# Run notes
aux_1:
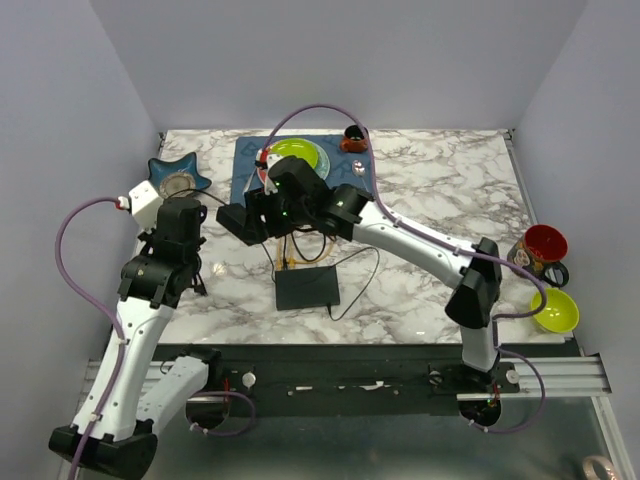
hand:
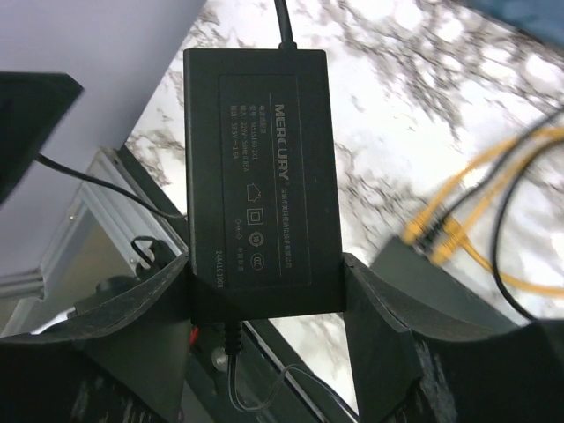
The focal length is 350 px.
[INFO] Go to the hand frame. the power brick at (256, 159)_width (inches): 2.1
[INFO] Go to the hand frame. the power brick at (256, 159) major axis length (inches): 3.8
